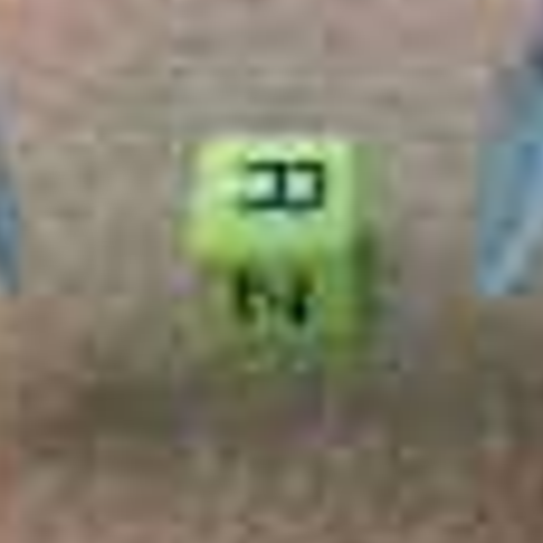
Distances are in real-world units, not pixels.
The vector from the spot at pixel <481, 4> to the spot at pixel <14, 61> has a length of 14 cm.
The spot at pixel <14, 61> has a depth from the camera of 31 cm.
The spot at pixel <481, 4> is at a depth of 30 cm.
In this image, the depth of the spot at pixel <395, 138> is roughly 27 cm.
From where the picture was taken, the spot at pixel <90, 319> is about 25 cm away.
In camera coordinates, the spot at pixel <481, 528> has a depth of 21 cm.
